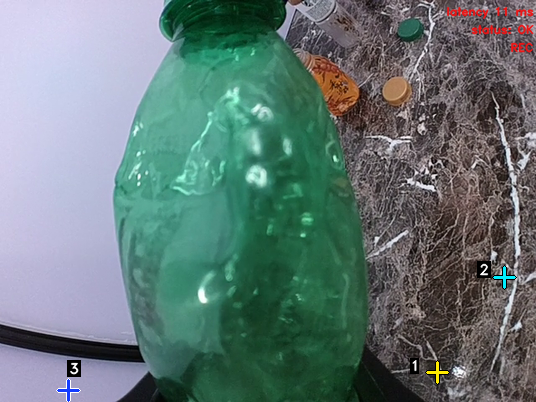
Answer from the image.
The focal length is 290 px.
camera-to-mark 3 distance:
34.6cm.
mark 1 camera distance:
21.1cm.
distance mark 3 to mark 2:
63.5cm.
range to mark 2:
18.9cm.
